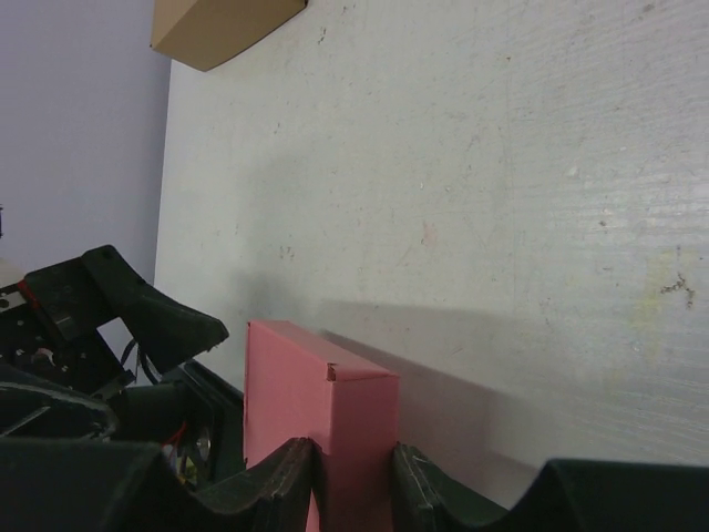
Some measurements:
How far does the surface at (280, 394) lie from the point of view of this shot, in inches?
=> 6 inches
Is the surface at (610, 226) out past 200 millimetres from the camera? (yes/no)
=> no
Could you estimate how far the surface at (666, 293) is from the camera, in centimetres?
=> 11 centimetres
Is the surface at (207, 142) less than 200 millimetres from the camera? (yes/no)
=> no
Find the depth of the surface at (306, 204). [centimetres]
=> 27 centimetres
